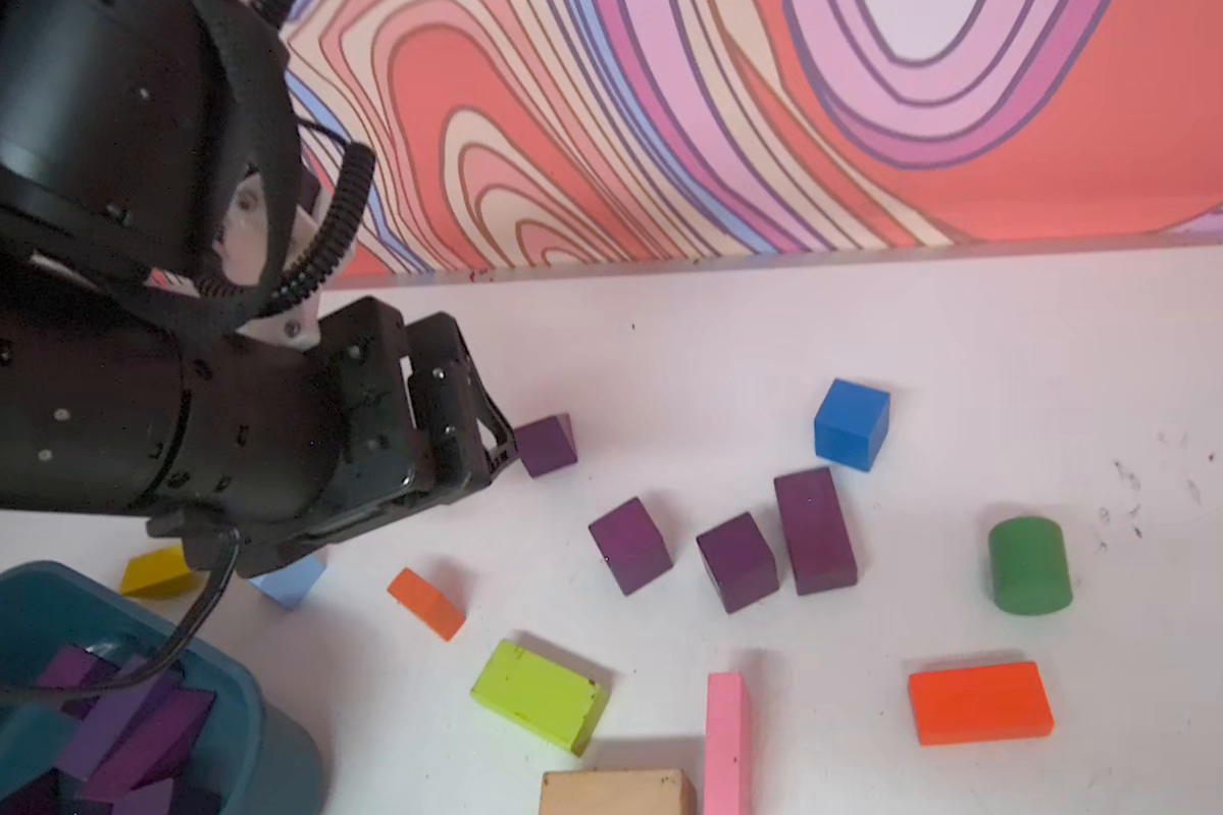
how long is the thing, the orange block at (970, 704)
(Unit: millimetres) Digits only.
52
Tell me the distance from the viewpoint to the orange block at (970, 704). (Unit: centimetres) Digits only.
28.2
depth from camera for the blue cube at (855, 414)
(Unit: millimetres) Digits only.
354
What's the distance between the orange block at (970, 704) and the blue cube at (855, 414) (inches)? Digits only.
5.6
